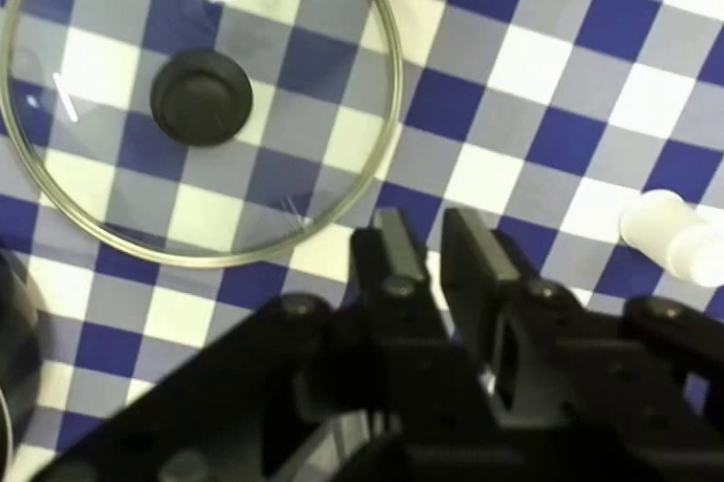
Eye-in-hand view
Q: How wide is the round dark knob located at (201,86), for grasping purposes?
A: 5.7 cm.
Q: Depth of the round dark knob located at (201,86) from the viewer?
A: 39.0 cm.
